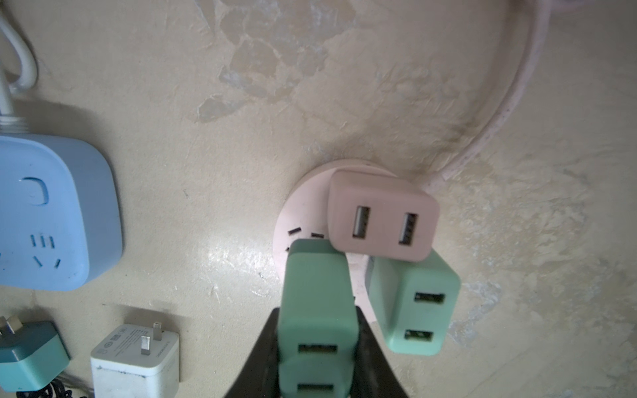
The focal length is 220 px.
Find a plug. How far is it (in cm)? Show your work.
Location: (412, 291)
Edge pixels: (410, 262), (423, 354)
Span in pixels = sqrt((423 - 410)^2 + (354 - 262)^2) = 93 px
True span ≈ 4.2 cm
Depth = focal length * true span / span in pixels = 220 * 4.2 / 93 = 9.9 cm
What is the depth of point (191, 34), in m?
0.140
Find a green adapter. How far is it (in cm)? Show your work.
Location: (317, 332)
Edge pixels: (278, 318), (357, 318)
Span in pixels = 357 - 278 = 79 px
True span ≈ 2.5 cm
Depth = focal length * true span / span in pixels = 220 * 2.5 / 79 = 7.0 cm
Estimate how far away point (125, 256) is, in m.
0.180
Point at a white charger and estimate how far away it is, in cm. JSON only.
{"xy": [136, 357], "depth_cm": 17.0}
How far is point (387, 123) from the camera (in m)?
0.147
